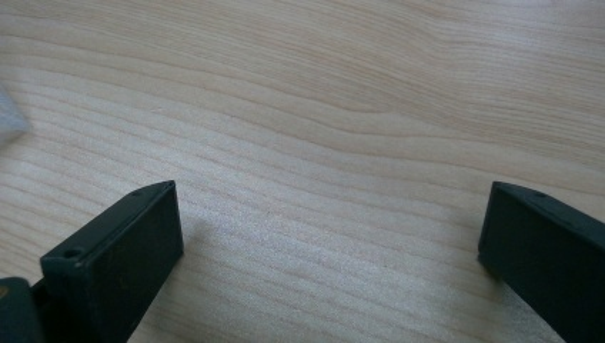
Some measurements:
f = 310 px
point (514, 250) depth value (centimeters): 7
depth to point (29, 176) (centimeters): 11
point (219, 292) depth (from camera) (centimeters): 9
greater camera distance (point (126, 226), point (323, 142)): point (323, 142)
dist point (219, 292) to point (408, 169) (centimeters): 8
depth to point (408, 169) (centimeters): 11
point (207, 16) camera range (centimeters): 14
